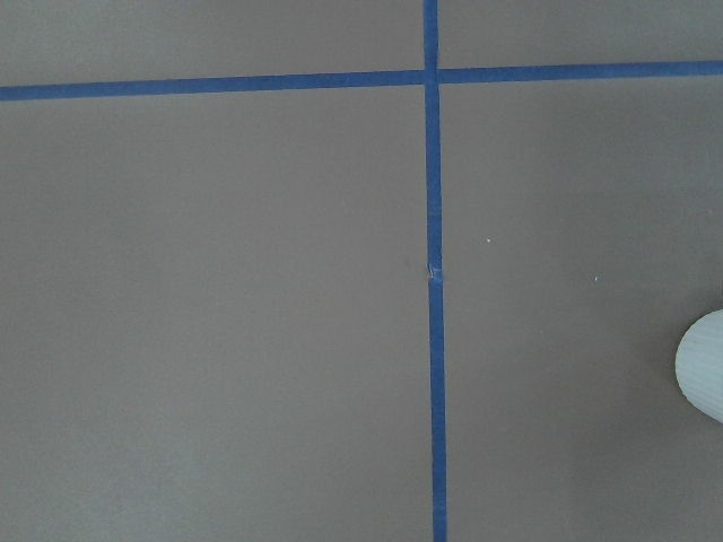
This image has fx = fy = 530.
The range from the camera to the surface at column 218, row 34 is fourteen inches.
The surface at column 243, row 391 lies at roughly fifteen inches from the camera.
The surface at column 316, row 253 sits fourteen inches from the camera.
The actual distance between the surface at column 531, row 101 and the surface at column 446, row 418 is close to nine inches.
